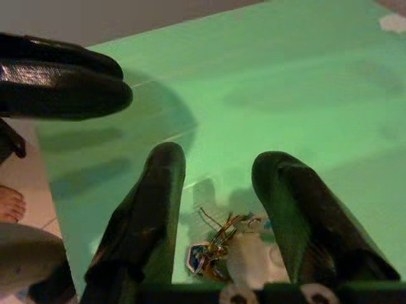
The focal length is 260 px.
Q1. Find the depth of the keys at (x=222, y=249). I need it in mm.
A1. Approximately 157 mm.

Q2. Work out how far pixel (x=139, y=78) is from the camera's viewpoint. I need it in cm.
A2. Approximately 23.8 cm.

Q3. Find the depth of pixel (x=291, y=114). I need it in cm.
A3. Approximately 22.1 cm.

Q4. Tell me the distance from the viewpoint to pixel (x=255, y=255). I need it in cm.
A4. Approximately 15.1 cm.

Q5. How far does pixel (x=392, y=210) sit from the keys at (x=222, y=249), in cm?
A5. Approximately 12.4 cm.

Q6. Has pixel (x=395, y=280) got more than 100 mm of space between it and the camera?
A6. No.

